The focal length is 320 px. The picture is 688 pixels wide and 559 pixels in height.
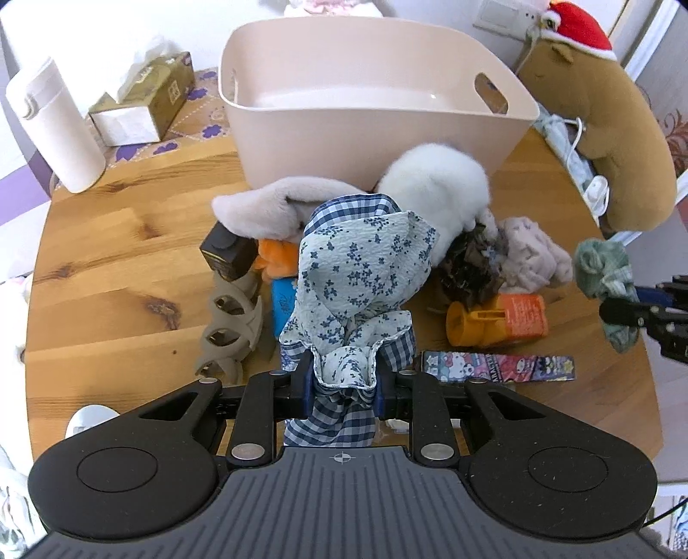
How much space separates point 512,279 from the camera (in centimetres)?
21.1

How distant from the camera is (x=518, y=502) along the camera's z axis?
4.3cm

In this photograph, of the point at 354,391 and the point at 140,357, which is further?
the point at 140,357

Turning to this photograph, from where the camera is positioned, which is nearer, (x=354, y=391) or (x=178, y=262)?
(x=354, y=391)

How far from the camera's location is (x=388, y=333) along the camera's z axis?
0.130m

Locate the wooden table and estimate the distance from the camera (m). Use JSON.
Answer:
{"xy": [107, 258], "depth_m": 0.262}

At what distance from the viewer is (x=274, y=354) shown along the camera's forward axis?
0.238 m

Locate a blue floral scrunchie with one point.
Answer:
(365, 275)

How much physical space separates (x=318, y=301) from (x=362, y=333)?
2.2cm

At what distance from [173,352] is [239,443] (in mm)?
217

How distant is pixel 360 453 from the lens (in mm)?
63

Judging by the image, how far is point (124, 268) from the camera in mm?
261

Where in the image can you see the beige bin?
(378, 107)

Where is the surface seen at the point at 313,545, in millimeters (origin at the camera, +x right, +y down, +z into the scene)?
(-6, 41, 39)

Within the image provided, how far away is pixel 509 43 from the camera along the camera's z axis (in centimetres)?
38.0

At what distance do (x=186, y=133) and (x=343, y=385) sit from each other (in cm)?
37.3

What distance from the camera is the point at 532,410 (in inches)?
2.85

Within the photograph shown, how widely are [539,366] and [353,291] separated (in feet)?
0.609

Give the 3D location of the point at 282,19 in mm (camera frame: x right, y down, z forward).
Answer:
(-71, -289, 248)

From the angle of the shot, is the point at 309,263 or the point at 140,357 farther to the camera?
the point at 140,357
